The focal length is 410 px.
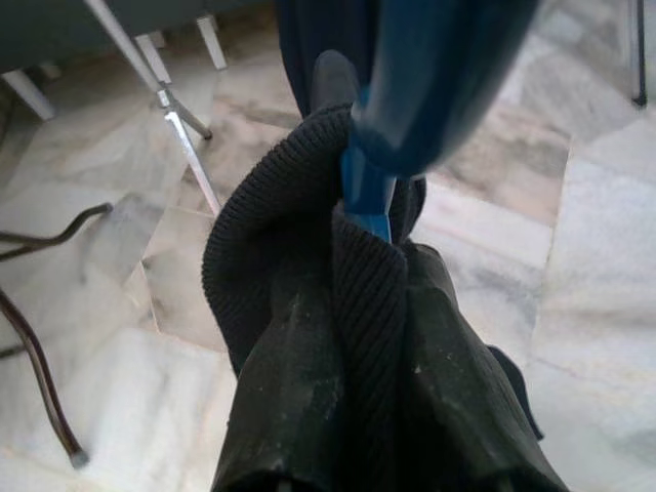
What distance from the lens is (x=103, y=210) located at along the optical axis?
0.992 meters

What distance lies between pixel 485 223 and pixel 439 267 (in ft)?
2.744

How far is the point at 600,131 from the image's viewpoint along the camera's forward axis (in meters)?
0.953

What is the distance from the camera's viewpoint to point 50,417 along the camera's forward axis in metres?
0.740

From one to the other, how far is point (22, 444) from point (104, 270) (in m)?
0.361

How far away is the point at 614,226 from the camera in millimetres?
823

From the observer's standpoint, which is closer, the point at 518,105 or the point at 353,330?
the point at 353,330

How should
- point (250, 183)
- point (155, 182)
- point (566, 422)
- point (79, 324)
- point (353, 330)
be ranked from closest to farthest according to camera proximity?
1. point (353, 330)
2. point (250, 183)
3. point (566, 422)
4. point (79, 324)
5. point (155, 182)

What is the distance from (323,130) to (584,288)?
84.9 cm

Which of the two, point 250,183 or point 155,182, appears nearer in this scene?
point 250,183

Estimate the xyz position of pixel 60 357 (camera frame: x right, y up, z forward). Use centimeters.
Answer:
(-54.8, -22.2, 84.1)

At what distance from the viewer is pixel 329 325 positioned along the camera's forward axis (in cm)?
6.3

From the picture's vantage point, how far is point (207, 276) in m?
0.103

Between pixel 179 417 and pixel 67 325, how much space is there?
0.343 metres

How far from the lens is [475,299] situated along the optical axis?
781 millimetres

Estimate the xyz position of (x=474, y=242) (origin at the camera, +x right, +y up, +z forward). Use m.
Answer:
(0.301, 0.014, 0.841)

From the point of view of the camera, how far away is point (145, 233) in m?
0.963

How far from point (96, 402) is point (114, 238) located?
374 millimetres

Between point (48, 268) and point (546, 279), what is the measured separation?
3.565 ft

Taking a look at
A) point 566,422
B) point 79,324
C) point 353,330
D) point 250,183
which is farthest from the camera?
point 79,324

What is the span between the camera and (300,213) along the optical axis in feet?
0.286

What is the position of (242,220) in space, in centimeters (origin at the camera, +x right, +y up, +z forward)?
(-1.8, 0.6, 8.9)

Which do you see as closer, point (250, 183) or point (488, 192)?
point (250, 183)
